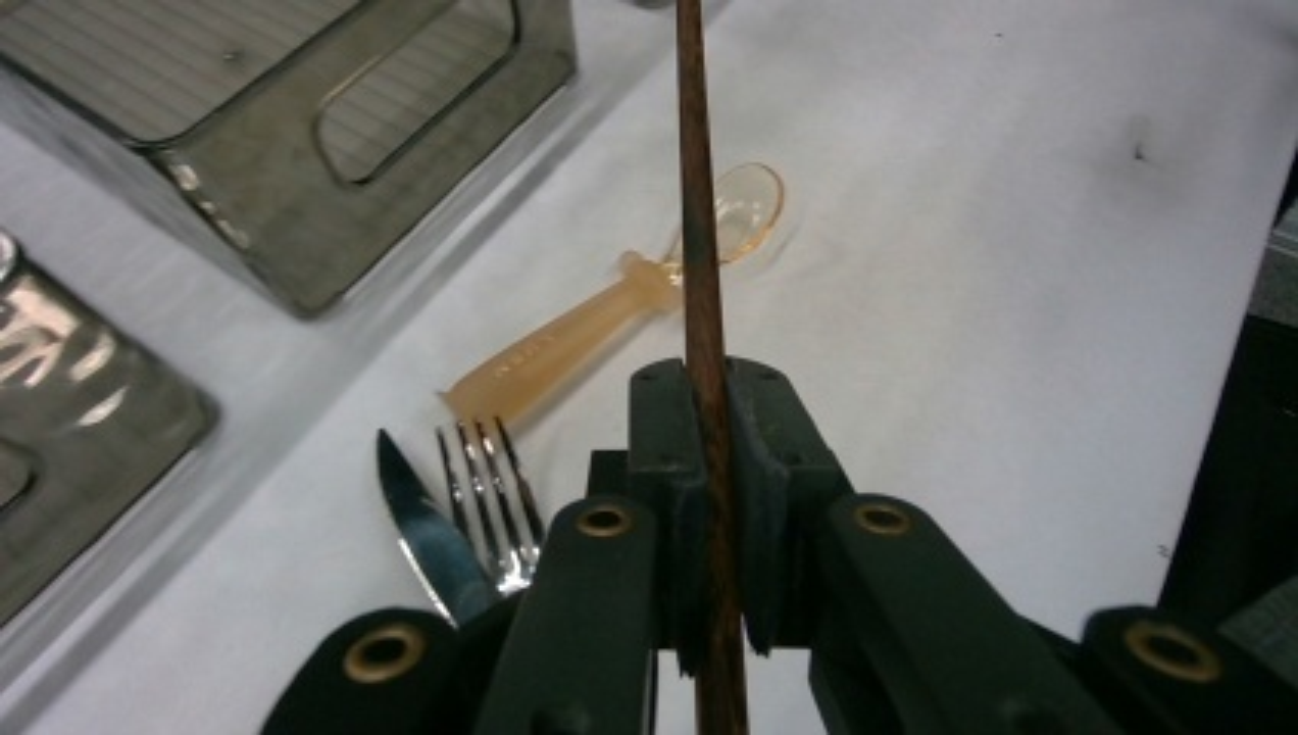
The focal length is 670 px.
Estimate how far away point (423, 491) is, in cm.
18.3
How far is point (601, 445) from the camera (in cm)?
19.3
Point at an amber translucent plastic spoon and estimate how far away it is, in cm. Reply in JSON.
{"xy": [512, 381], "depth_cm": 19.1}
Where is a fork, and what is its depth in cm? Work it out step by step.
Location: (494, 500)
Edges: (453, 518), (531, 492)
Apparent span = sqrt((531 - 453)^2 + (518 - 492)^2) = 82 px
Physical span ≈ 2.3 cm
Distance from the camera = focal length * physical span / apparent span = 670 * 2.3 / 82 = 18.8 cm
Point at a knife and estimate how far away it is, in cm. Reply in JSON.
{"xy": [457, 586], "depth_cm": 16.8}
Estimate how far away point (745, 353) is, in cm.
20.7
